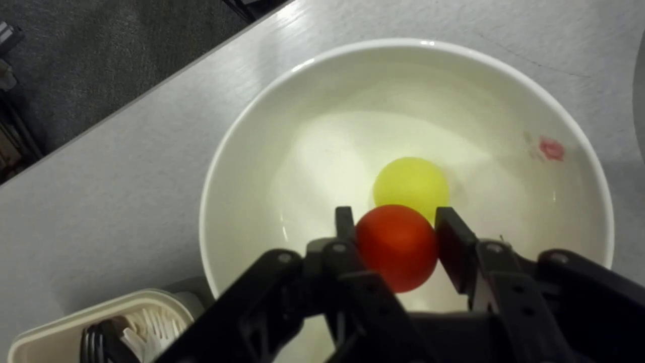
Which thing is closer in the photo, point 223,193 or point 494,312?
point 494,312

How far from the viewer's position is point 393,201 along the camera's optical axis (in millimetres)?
188

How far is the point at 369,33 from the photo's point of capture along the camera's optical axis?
217mm

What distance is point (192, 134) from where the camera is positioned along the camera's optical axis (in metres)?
0.251

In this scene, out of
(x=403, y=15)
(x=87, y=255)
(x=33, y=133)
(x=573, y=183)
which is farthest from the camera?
(x=33, y=133)

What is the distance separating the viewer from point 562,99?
20.9cm

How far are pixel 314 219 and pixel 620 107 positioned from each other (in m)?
0.184

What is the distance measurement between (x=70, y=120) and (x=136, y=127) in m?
1.209

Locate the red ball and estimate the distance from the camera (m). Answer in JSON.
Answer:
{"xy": [396, 249], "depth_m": 0.150}

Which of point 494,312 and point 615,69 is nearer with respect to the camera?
point 494,312

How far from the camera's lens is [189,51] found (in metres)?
1.091

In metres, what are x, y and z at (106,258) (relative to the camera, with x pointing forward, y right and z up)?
(0.290, -0.170, -0.059)

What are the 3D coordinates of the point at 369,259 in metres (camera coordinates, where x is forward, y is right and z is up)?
(0.154, 0.019, -0.032)

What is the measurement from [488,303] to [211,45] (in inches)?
44.39

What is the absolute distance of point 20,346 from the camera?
271 mm

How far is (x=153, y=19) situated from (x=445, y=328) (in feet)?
4.054

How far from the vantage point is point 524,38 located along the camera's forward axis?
0.671 feet

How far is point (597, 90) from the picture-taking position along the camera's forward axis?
20.5cm
